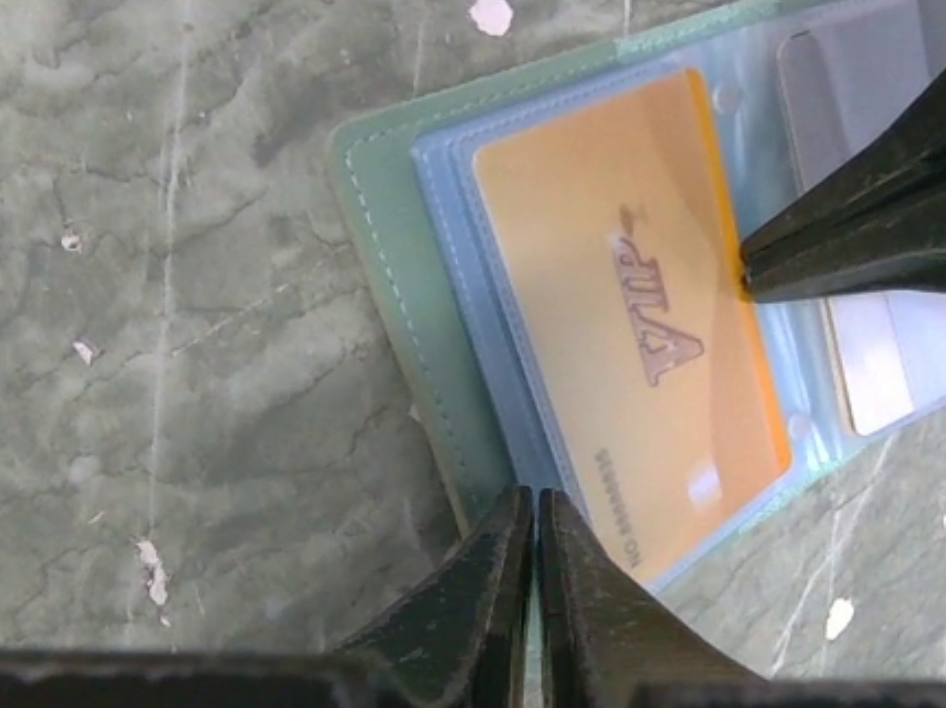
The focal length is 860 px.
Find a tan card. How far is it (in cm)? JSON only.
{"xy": [610, 196], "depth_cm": 15.0}
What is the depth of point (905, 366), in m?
0.193
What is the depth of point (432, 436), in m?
0.148
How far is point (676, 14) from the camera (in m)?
0.163
